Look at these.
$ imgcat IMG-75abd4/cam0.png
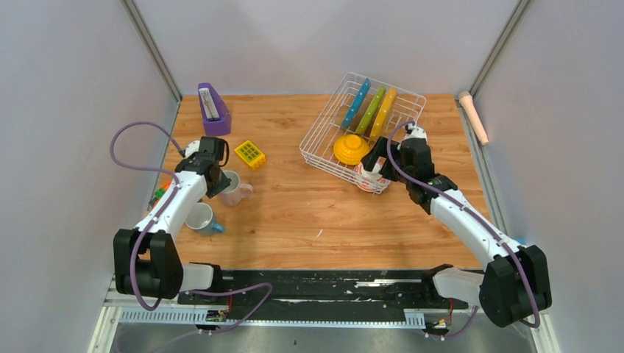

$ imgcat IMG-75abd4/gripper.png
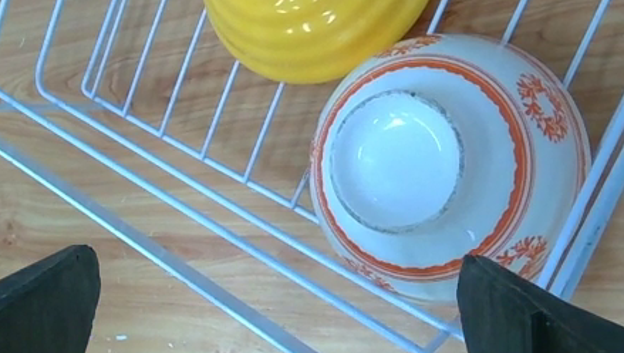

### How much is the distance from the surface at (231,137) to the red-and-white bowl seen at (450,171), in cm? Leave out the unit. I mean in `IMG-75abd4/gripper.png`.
16.9

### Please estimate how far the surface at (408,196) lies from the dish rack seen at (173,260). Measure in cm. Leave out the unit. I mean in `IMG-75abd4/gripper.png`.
8.5

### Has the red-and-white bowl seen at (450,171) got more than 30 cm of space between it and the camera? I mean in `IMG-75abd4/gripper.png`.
no

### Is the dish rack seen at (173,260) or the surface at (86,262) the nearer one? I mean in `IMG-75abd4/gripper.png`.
surface at (86,262)

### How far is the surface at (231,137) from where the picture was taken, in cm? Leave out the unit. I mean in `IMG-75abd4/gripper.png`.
33.8

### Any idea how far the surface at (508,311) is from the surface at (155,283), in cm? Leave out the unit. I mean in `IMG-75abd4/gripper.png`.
27.8

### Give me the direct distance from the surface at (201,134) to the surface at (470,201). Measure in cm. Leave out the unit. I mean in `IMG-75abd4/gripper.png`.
18.8

